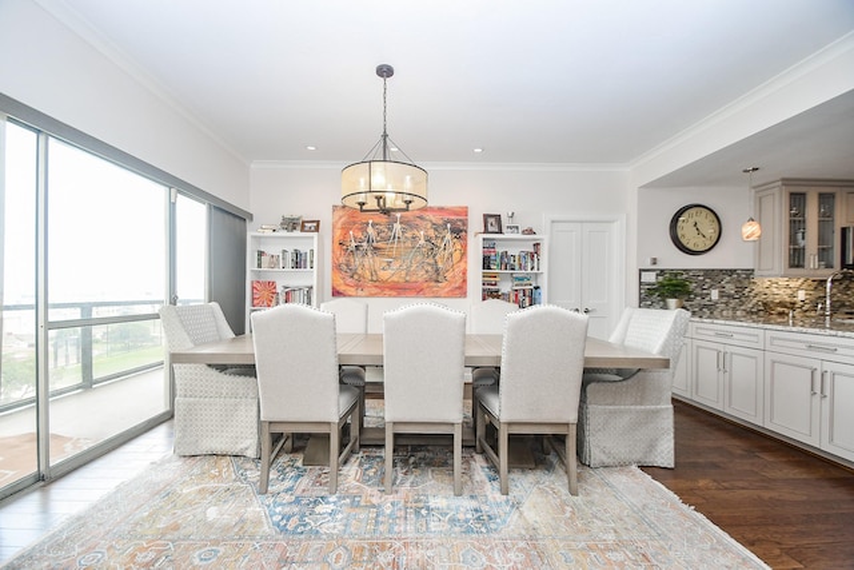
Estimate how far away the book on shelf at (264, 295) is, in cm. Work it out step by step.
Endpoints: (264, 280), (264, 307)
True span ≈ 30.9 cm
Apparent span = 307 − 280 = 27 px
Focal length ≈ 390 px
Depth = focal length × true span / apparent span = 390 × 30.9 / 27 = 446.3 cm
